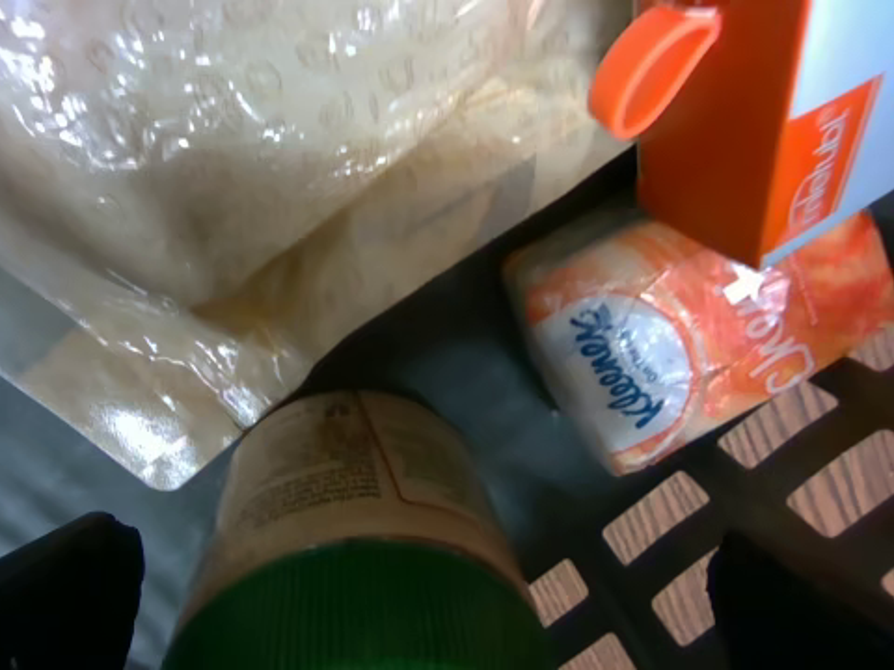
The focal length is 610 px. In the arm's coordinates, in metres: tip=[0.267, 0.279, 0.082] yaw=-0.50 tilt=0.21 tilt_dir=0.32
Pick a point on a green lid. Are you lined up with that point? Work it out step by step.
Green lid: at (362, 624)
Where the gripper would land: (414, 551)
Offset right in the picture: about -0.010 m
Offset up in the picture: about 0.005 m (measured in the arm's xy plane; from this camera angle, the point appears below the landing spot)
Picture right, in the arm's axes = (cos(yaw), sin(yaw)) = (cos(-0.50), sin(-0.50)) = (0.878, -0.479)
Picture up, in the arm's axes = (-sin(yaw), cos(yaw)) = (0.479, 0.878)
Move = offset right * picture right + offset up * picture up = -0.010 * (0.878, -0.479) + 0.005 * (0.479, 0.878) = (-0.006, 0.009) m
New position = tip + move = (0.267, 0.279) + (-0.006, 0.009) = (0.261, 0.288) m
Length of the move = sqrt((-0.006)^2 + 0.009^2) = 0.011 m
Lined up (within 0.02 m)? 0.011 < 0.02, so yes
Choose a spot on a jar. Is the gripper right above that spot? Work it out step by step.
Jar: at (352, 494)
Where the gripper would land: (414, 551)
Offset right in the picture: about -0.010 m
Offset up in the picture: about 0.007 m
Picture right, in the arm's axes = (cos(yaw), sin(yaw)) = (cos(-0.50), sin(-0.50)) = (0.878, -0.479)
Picture up, in the arm's axes = (-sin(yaw), cos(yaw)) = (0.479, 0.878)
Move = offset right * picture right + offset up * picture up = -0.010 * (0.878, -0.479) + 0.007 * (0.479, 0.878) = (-0.005, 0.011) m
New position = tip + move = (0.267, 0.279) + (-0.005, 0.011) = (0.262, 0.290) m
Length of the move = sqrt((-0.005)^2 + 0.011^2) = 0.012 m
Lined up (within 0.02 m)? 0.012 < 0.02, so yes
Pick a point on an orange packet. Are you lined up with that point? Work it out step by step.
Orange packet: at (688, 345)
Where the gripper would land: (414, 551)
Offset right in the picture: about 0.059 m
Offset up in the picture: about 0.023 m
Picture right, in the arm's axes = (cos(yaw), sin(yaw)) = (cos(-0.50), sin(-0.50)) = (0.878, -0.479)
Picture up, in the arm's axes = (-sin(yaw), cos(yaw)) = (0.479, 0.878)
Move = offset right * picture right + offset up * picture up = 0.059 * (0.878, -0.479) + 0.023 * (0.479, 0.878) = (0.063, -0.008) m
New position = tip + move = (0.267, 0.279) + (0.063, -0.008) = (0.330, 0.271) m
Length of the move = sqrt(0.063^2 + (-0.008)^2) = 0.064 m
Lined up (within 0.02 m)? 0.064 >= 0.02, so no
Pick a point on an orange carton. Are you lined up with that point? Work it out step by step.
Orange carton: at (753, 112)
Where the gripper would land: (414, 551)
Offset right in the picture: about 0.047 m
Offset up in the picture: about 0.067 m
Picture right, in the arm's axes = (cos(yaw), sin(yaw)) = (cos(-0.50), sin(-0.50)) = (0.878, -0.479)
Picture up, in the arm's axes = (-sin(yaw), cos(yaw)) = (0.479, 0.878)
Move = offset right * picture right + offset up * picture up = 0.047 * (0.878, -0.479) + 0.067 * (0.479, 0.878) = (0.073, 0.036) m
New position = tip + move = (0.267, 0.279) + (0.073, 0.036) = (0.340, 0.315) m
Length of the move = sqrt(0.073^2 + 0.036^2) = 0.081 m
Lined up (within 0.02 m)? 0.081 >= 0.02, so no
